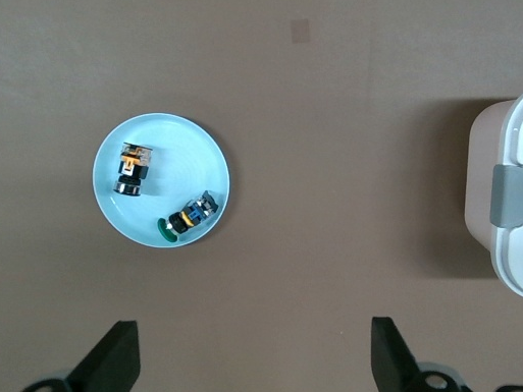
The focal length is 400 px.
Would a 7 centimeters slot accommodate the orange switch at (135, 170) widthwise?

Yep.

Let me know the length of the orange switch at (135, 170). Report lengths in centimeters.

I make the orange switch at (135, 170) about 6.6 centimeters.

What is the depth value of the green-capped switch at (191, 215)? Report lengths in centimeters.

Its depth is about 52.2 centimeters.

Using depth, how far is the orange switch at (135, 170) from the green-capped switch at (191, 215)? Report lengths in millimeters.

About 93 millimeters, straight-line.

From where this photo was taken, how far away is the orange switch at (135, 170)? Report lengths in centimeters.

Approximately 51.2 centimeters.

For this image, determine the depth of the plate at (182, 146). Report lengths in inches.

21.3 inches or so.

